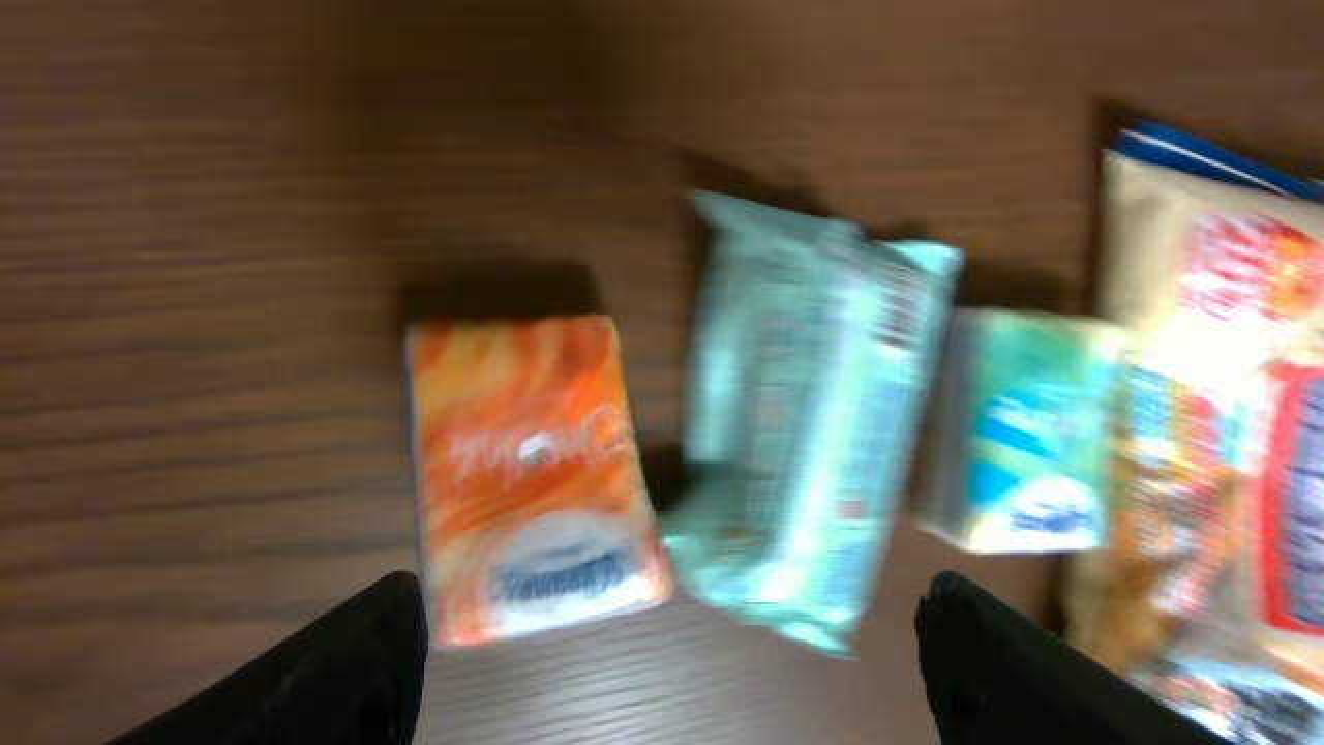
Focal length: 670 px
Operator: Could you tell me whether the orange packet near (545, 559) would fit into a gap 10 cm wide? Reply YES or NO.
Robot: YES
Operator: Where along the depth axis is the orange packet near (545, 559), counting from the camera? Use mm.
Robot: The orange packet near (545, 559) appears at a camera distance of 154 mm.
